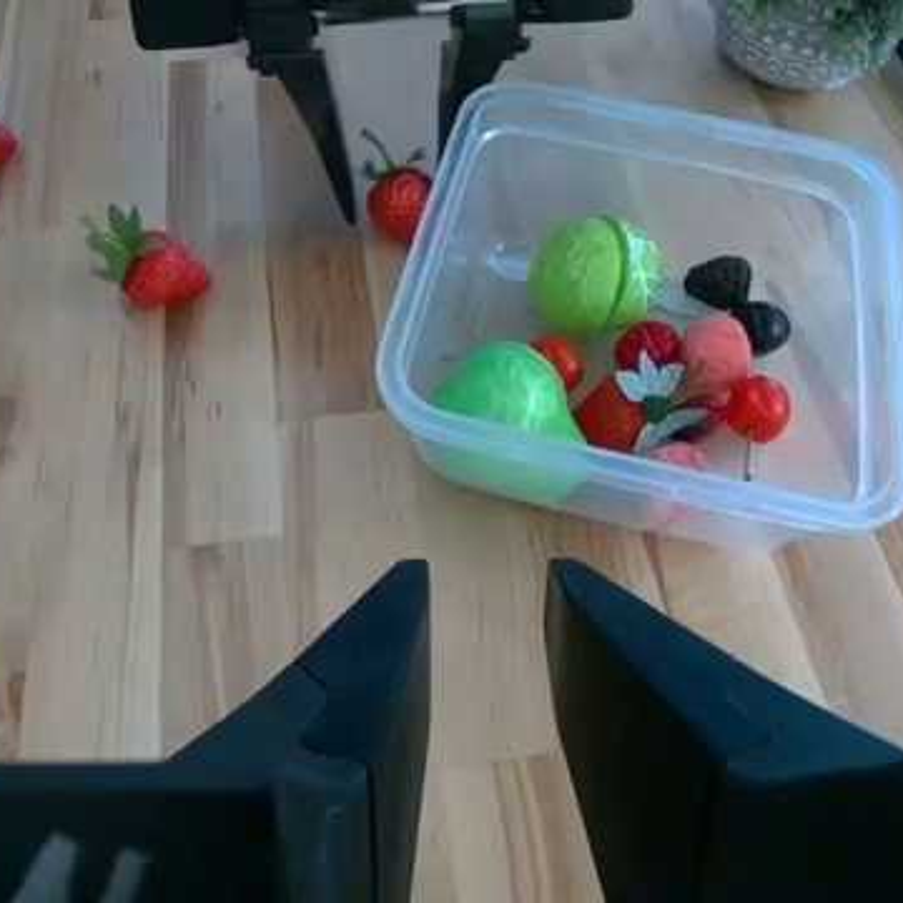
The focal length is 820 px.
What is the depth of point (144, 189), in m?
0.366
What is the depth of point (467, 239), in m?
0.344
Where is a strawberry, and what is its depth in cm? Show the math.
Pixel: (159, 272)
Edges: (121, 282), (164, 233)
Size in pixels = √((164 - 121)² + (282 - 233)²) = 65 px
Real size ≈ 2.7 cm
Distance = focal length · real size / size in pixels = 820 · 2.7 / 65 = 34.1 cm
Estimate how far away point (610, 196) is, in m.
0.368
